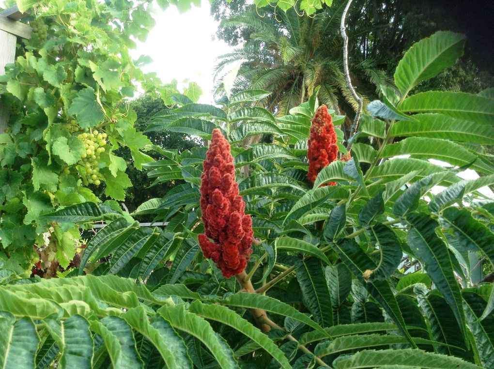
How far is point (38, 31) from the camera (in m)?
2.270
